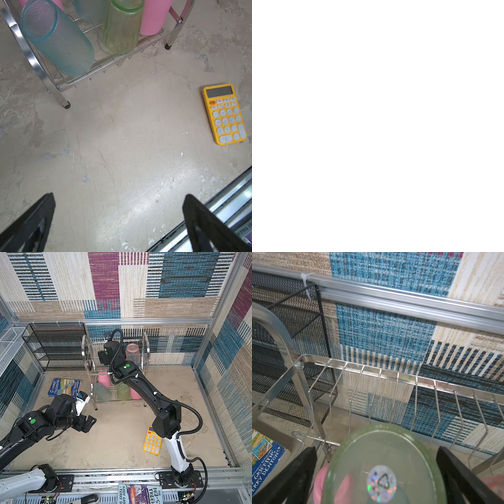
Query: What's the depth of the spot at (461, 308) in this frame? In inches, please. Round it.
Result: ~9 inches
Query: Depth check: is the spot at (488, 423) in front of the spot at (483, 314) from the camera's point of view?
Result: No
Query: From where the camera sits, does the spot at (375, 284) lie nearer than the spot at (476, 386)?
Result: Yes
Query: Is it the case that the spot at (267, 289) is closer to the camera than the spot at (442, 287)?
Result: No
Query: I need the actual distance from the spot at (461, 308) to the spot at (476, 386), not the on-screen one. In inches, please. Round it.
Result: ~8 inches
